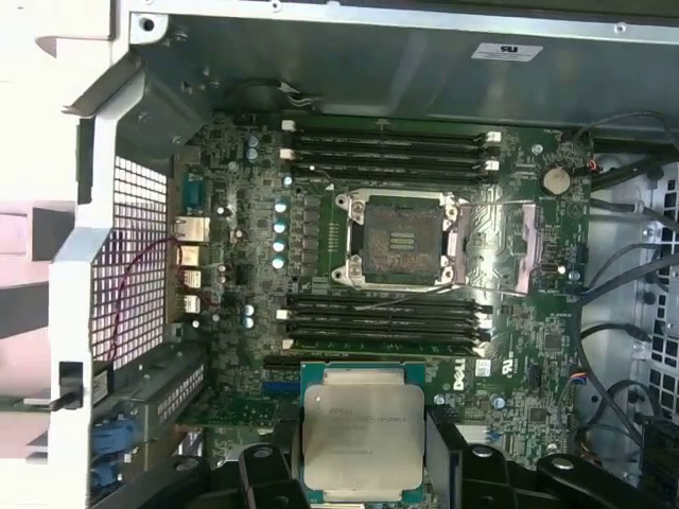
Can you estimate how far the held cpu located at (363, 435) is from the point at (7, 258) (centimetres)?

The distance is about 33 cm.

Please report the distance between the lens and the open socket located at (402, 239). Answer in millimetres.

318 mm from the camera.

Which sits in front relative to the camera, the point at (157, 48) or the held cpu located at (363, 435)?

Closer: the held cpu located at (363, 435)

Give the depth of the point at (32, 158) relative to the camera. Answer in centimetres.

Depth: 32 cm.

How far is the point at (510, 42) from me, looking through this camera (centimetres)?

20 cm, roughly.

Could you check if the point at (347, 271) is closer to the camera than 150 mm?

No.

